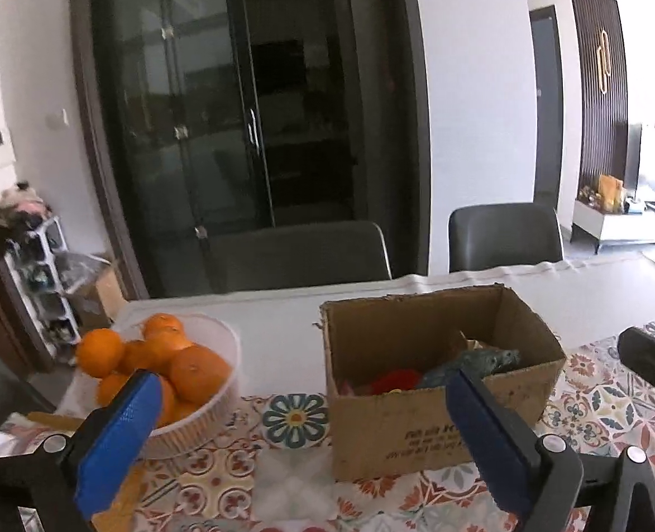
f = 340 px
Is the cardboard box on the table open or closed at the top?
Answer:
The box on the table is open at the top.
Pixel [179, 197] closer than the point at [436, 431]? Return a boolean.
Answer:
False
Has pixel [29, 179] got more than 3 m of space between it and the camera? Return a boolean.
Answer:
False
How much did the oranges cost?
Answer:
The photo can't tell me that.
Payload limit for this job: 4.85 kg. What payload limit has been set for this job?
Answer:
4.85 kg
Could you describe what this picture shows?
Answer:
Robot grippers with blue pads reach over a dining table covered by a patterned cloth, where a basket of oranges and a cardboard box sit, with dark chairs and a glass-doored cabinet or doorway behind.
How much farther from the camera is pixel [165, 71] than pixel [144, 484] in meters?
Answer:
~0.95 m.
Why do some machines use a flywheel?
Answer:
A flywheel stores rotational energy and helps keep a machine's speed steady.
